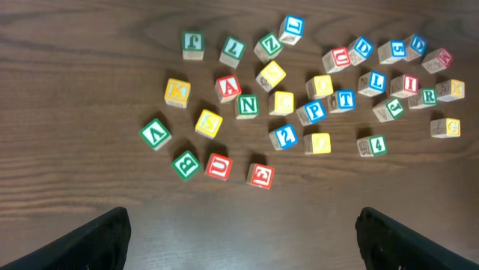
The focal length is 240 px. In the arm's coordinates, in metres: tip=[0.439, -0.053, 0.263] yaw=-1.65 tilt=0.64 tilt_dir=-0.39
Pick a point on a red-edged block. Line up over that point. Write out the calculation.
Red-edged block: pixel (220, 163)
Where the gripper would land: (199, 184)
Gap right in the picture ≈ 0.026 m
Gap up in the picture ≈ 0.029 m
Picture right, in the arm's axes = (cos(yaw), sin(yaw)) = (cos(-1.65), sin(-1.65)) = (-0.079, -0.997)
Picture up, in the arm's axes = (-sin(yaw), cos(yaw)) = (0.997, -0.079)
Move = gap right * picture right + gap up * picture up = 0.026 * (-0.079, -0.997) + 0.029 * (0.997, -0.079) = (0.027, -0.028) m
New position = tip + move = (0.439, -0.053) + (0.027, -0.028) = (0.466, -0.081) m
Length of the move = sqrt(0.027^2 + (-0.028)^2) = 0.039 m
Lined up already (within 0.02 m)? 0.039 >= 0.02, so no
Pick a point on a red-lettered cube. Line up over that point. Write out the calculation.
Red-lettered cube: pixel (262, 172)
Where the gripper would land: (199, 184)
Gap right in the picture ≈ 0.086 m
Gap up in the picture ≈ 0.019 m
Picture right, in the arm's axes = (cos(yaw), sin(yaw)) = (cos(-1.65), sin(-1.65)) = (-0.079, -0.997)
Picture up, in the arm's axes = (-sin(yaw), cos(yaw)) = (0.997, -0.079)
Move = gap right * picture right + gap up * picture up = 0.086 * (-0.079, -0.997) + 0.019 * (0.997, -0.079) = (0.012, -0.087) m
New position = tip + move = (0.439, -0.053) + (0.012, -0.087) = (0.451, -0.140) m
Length of the move = sqrt(0.012^2 + (-0.087)^2) = 0.088 m
Lined up already (within 0.02 m)? 0.088 >= 0.02, so no
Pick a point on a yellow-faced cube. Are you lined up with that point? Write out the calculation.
Yellow-faced cube: pixel (210, 120)
Where the gripper would land: (199, 184)
Gap right in the picture ≈ 0.010 m
Gap up in the picture ≈ 0.089 m
Picture right, in the arm's axes = (cos(yaw), sin(yaw)) = (cos(-1.65), sin(-1.65)) = (-0.079, -0.997)
Picture up, in the arm's axes = (-sin(yaw), cos(yaw)) = (0.997, -0.079)
Move = gap right * picture right + gap up * picture up = 0.010 * (-0.079, -0.997) + 0.089 * (0.997, -0.079) = (0.088, -0.017) m
New position = tip + move = (0.439, -0.053) + (0.088, -0.017) = (0.527, -0.070) m
Length of the move = sqrt(0.088^2 + (-0.017)^2) = 0.090 m
Lined up (within 0.02 m)? 0.090 >= 0.02, so no
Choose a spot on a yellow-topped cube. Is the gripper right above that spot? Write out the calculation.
Yellow-topped cube: pixel (272, 75)
Where the gripper would land: (199, 184)
Gap right in the picture ≈ 0.099 m
Gap up in the picture ≈ 0.162 m
Picture right, in the arm's axes = (cos(yaw), sin(yaw)) = (cos(-1.65), sin(-1.65)) = (-0.079, -0.997)
Picture up, in the arm's axes = (-sin(yaw), cos(yaw)) = (0.997, -0.079)
Move = gap right * picture right + gap up * picture up = 0.099 * (-0.079, -0.997) + 0.162 * (0.997, -0.079) = (0.154, -0.112) m
New position = tip + move = (0.439, -0.053) + (0.154, -0.112) = (0.593, -0.165) m
Length of the move = sqrt(0.154^2 + (-0.112)^2) = 0.190 m
Lined up (within 0.02 m)? 0.190 >= 0.02, so no
